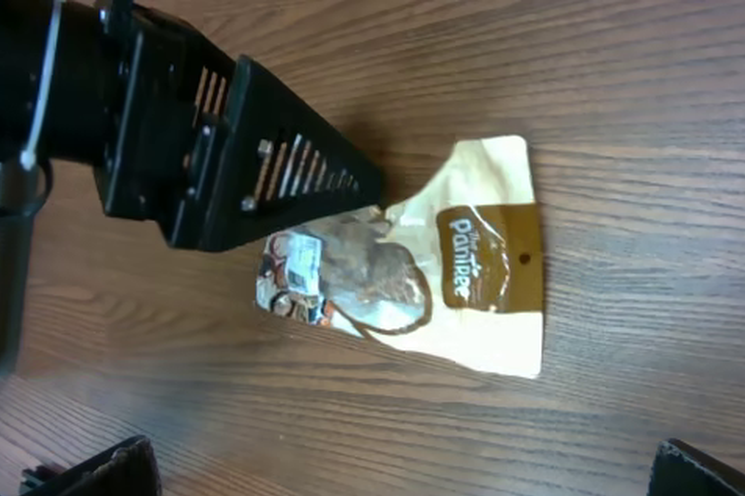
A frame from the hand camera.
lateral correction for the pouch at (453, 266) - right
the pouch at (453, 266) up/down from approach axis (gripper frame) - down by 6 cm
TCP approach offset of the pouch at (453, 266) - 23 cm
